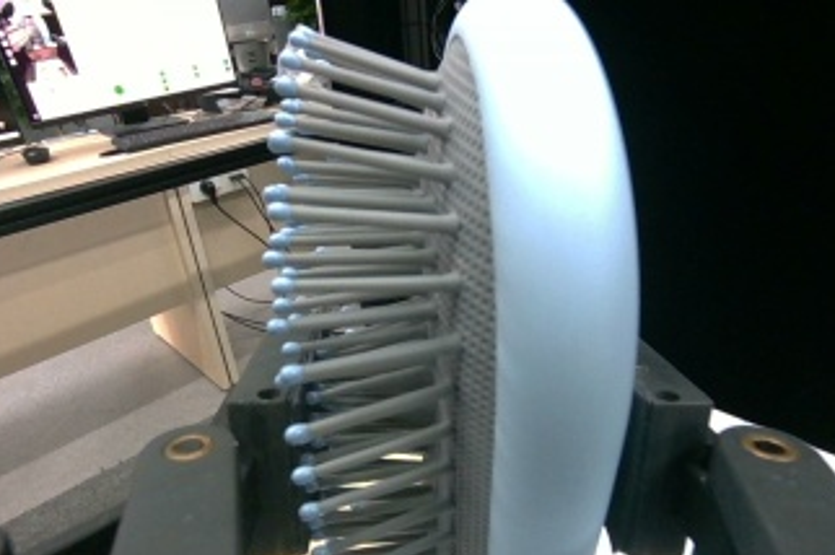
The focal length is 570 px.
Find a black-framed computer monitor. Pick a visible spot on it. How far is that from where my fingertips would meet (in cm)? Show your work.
Where the fingertips would meet: pixel (444, 349), depth ≈ 11.4 cm
Black-framed computer monitor: pixel (99, 58), depth ≈ 158.3 cm
Forward = object depth − fingertip depth = 158.3 − 11.4 = 146.9 cm
Right of the fingertips ≈ -85.1 cm
Down from the fingertips ≈ -72.7 cm
Distance = √(forward² + right² + down²) = √(146.9² + (-85.1)² + (-72.7)²) = 184.7 cm
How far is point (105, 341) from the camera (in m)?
2.163
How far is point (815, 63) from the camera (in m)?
0.453
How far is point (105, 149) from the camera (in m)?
1.472
